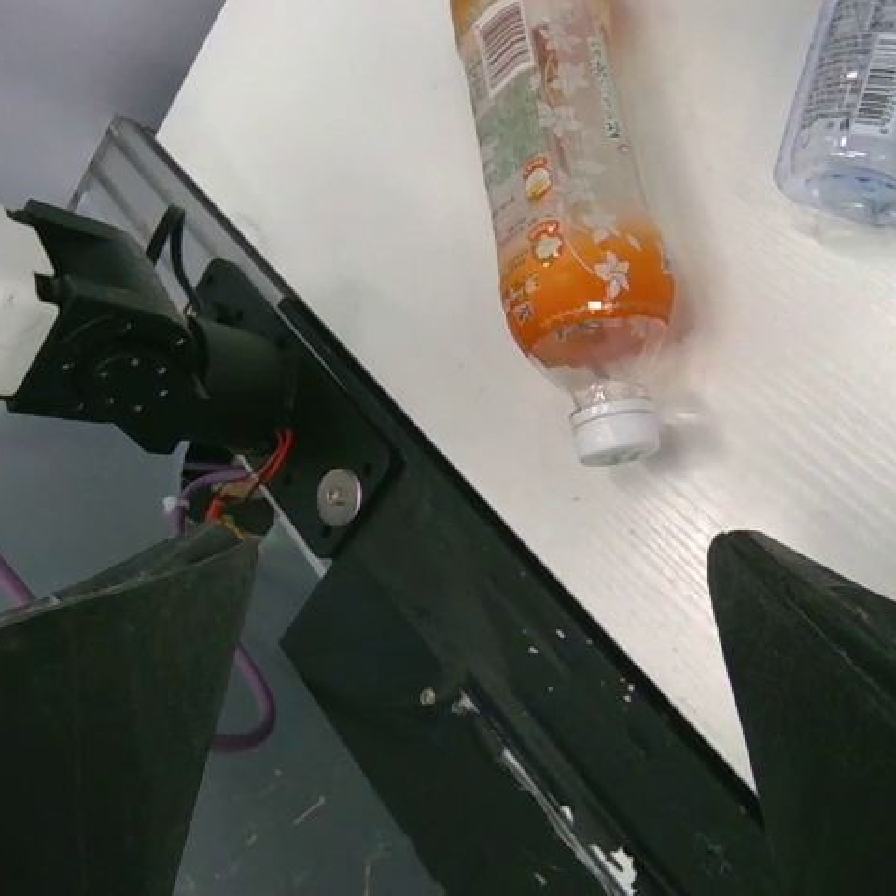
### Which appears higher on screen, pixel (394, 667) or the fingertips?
The fingertips are higher in the picture.

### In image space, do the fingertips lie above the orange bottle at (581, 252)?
No.

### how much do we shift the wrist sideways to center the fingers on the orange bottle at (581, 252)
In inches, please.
Estimate: 1.3 inches right.

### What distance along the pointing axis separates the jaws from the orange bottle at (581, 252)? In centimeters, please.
The orange bottle at (581, 252): 14.6 centimeters.

